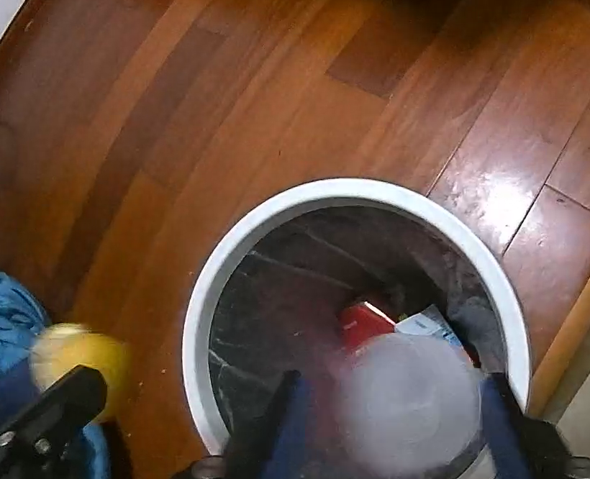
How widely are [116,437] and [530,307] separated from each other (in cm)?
71.5

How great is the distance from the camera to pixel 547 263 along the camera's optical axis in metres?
0.463

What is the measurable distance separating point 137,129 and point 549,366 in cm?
80.2

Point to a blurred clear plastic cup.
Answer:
(410, 406)

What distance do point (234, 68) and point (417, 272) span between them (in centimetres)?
51.9

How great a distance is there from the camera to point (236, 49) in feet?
2.448

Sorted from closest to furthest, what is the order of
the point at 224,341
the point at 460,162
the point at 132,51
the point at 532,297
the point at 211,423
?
the point at 211,423 → the point at 224,341 → the point at 532,297 → the point at 460,162 → the point at 132,51

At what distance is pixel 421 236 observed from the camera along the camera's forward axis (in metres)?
0.303

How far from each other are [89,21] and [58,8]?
0.993 feet

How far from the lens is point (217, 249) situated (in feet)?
1.081

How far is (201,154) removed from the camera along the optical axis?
2.373ft

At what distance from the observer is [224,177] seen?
693 mm

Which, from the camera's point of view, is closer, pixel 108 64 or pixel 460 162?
pixel 460 162

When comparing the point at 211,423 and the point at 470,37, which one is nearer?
the point at 211,423

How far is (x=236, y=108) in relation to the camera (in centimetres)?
71.2

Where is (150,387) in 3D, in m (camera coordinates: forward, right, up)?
(0.687, -0.251, -0.236)

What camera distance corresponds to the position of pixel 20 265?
0.937m

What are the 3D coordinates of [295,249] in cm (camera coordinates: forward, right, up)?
(36.4, 0.0, -0.8)
